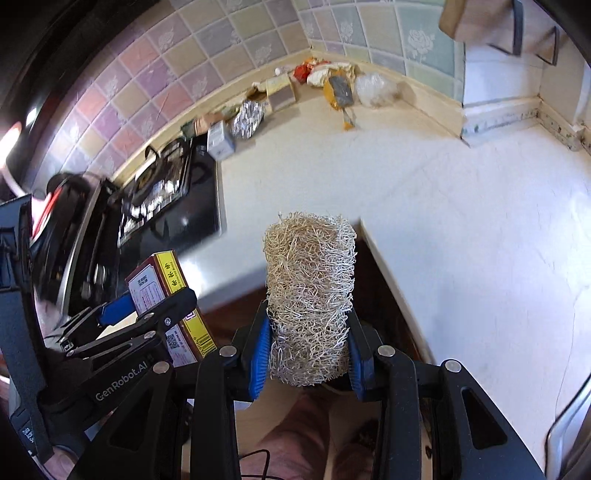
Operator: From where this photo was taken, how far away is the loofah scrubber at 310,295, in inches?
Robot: 3.9 in
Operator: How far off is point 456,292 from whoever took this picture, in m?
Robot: 0.166 m
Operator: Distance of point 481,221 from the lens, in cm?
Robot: 18.1 cm
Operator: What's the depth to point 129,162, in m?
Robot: 0.540 m
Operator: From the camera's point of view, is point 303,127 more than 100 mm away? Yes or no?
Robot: Yes
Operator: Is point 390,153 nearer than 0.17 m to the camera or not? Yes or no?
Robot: No
